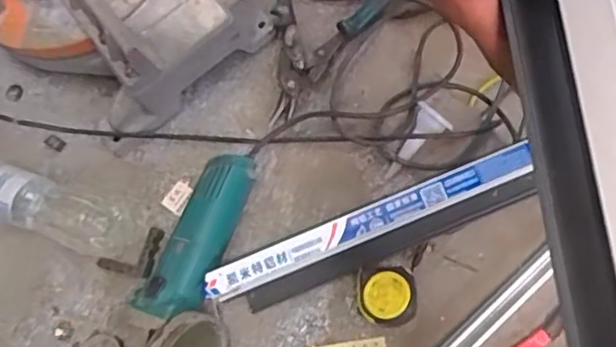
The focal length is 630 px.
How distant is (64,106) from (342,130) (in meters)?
0.332

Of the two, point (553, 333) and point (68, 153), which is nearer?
point (553, 333)

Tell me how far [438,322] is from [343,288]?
0.367 ft

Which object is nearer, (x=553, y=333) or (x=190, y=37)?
(x=553, y=333)

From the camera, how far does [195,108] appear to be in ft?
2.609

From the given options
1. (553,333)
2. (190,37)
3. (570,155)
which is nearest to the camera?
(570,155)

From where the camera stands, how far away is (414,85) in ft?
2.426

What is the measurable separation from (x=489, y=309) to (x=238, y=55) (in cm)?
42.1

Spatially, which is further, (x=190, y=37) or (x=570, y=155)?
(x=190, y=37)

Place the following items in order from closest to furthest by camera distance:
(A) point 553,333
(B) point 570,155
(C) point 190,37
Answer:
1. (B) point 570,155
2. (A) point 553,333
3. (C) point 190,37

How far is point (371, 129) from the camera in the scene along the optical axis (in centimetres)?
73.9

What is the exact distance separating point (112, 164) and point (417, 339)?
416 mm

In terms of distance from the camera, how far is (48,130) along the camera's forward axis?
0.802m

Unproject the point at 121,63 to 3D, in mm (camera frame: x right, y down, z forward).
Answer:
(-194, -118, 715)

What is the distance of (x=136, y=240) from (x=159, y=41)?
0.227 m

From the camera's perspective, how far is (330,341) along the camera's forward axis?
684 mm

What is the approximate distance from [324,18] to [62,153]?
35.0 cm

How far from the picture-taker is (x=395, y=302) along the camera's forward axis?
639 mm

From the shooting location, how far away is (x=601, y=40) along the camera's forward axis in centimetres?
27.2

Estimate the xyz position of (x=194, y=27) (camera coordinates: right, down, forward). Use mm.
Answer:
(-124, -165, 736)

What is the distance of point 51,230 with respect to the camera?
0.763m

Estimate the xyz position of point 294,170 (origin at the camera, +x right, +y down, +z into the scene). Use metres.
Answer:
(-0.013, -0.003, 0.750)

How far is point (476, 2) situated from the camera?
311 mm
